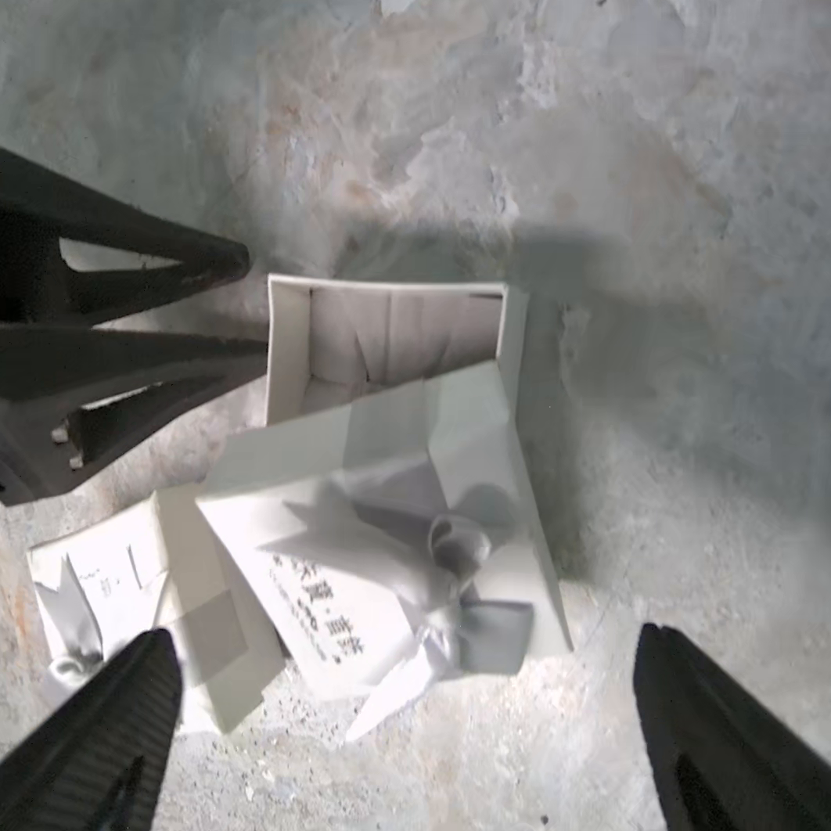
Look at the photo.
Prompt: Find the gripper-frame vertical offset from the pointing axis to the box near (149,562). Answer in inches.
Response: Down 1.7 inches.

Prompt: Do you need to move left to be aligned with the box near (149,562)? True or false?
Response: True.

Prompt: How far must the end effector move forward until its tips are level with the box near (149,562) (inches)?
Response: About 2.4 inches.

